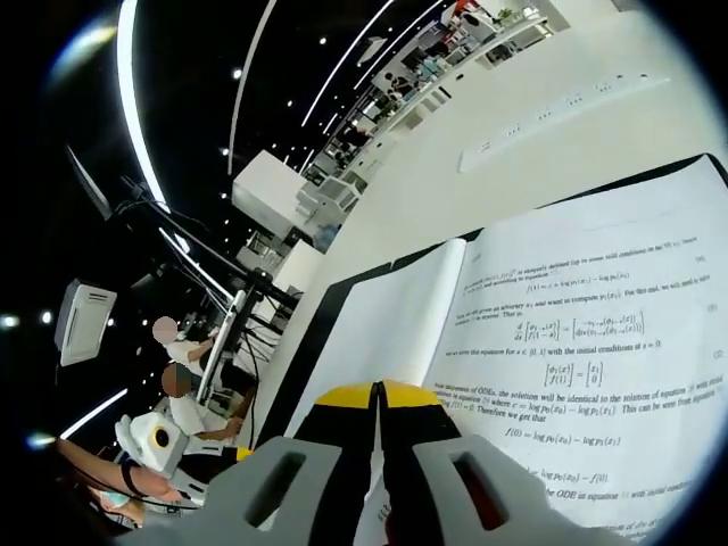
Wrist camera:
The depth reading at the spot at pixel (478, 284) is 0.11 meters.
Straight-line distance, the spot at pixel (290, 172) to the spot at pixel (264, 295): 4.44 meters.
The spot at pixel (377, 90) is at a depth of 4.01 meters.
